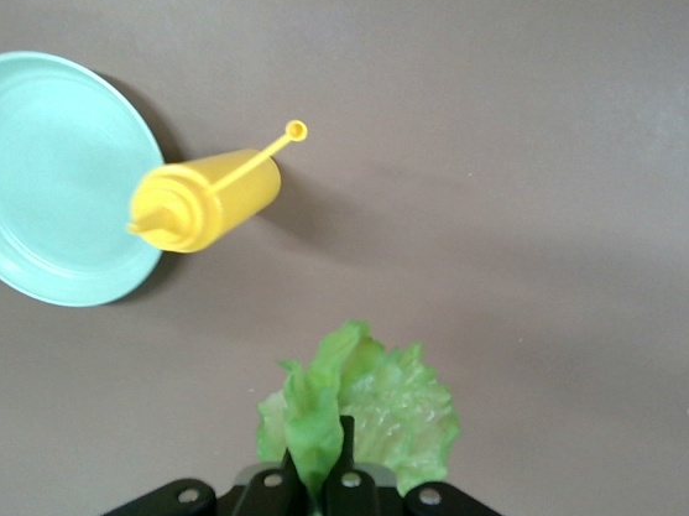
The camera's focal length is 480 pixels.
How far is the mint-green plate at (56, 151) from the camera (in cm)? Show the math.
Physical size ≈ 19.8 cm
Edge pixels: (61, 58), (61, 305)
Size in the image = 305 − 58 = 247 px
Depth = focal length × physical size ÷ size in the image = 480 × 19.8 ÷ 247 = 38.5 cm
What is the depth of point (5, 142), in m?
0.39
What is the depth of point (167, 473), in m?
0.48
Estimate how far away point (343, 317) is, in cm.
40.7
